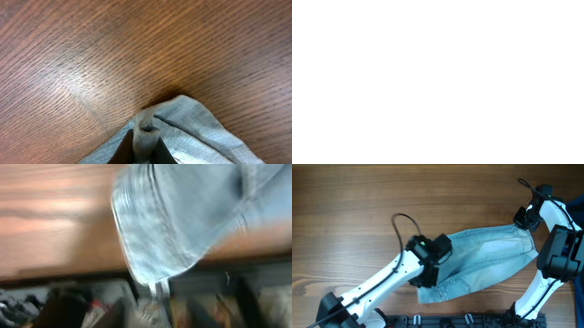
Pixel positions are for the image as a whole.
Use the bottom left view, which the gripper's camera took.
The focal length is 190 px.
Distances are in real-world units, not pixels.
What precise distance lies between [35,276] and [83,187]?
184 mm

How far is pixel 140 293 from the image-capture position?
0.27 m

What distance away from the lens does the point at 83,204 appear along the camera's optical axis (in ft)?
0.74

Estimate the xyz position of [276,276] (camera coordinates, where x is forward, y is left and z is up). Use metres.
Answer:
(0.248, -0.175, -0.042)

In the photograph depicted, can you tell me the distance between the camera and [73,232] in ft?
0.82

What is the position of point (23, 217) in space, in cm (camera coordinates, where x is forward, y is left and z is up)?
(24.3, 14.8, 3.6)

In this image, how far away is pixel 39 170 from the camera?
0.20 meters

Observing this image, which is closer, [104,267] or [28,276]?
[104,267]

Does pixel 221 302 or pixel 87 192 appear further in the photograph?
pixel 221 302

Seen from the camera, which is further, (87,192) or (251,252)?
(251,252)

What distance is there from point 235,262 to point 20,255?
302 millimetres

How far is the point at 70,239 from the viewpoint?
10.21 inches

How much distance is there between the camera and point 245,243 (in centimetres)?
23.6

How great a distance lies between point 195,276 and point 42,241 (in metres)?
0.21

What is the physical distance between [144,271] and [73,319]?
109mm

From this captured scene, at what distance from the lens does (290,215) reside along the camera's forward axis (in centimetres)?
20.6

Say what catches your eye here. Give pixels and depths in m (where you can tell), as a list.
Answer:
- dark rail [266, 276]: 0.249 m
- shorts [170, 207]
- table [27, 201]: 0.228 m

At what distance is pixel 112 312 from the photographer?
0.255 ft
